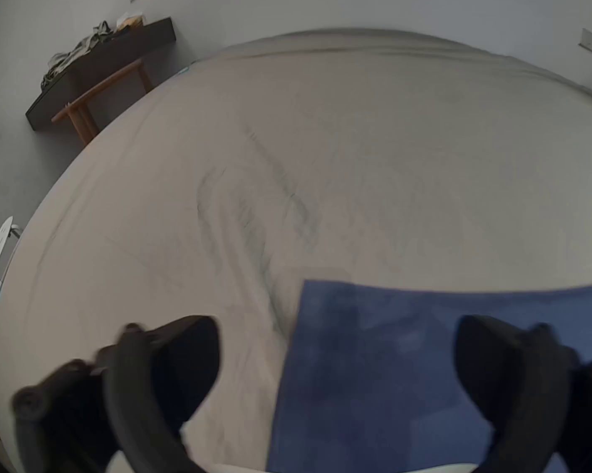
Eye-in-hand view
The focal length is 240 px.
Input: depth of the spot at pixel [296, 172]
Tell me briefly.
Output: Somewhere near 22.4 cm.
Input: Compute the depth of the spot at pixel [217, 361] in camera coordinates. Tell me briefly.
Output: 8.9 cm.
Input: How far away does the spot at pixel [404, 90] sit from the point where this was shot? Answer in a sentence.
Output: It's roughly 30.9 cm from the lens.
